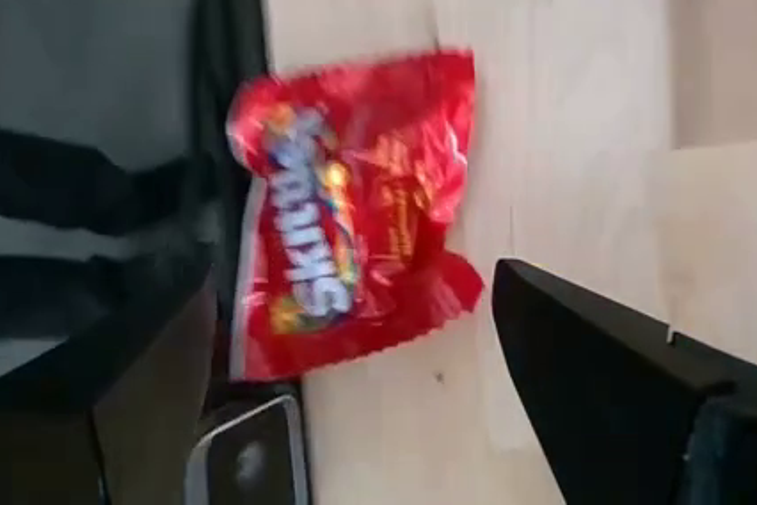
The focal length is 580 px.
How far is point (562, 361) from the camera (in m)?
0.08
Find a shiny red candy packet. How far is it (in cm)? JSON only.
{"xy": [349, 212], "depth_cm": 15.0}
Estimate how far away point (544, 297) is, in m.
0.09
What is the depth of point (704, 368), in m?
0.06
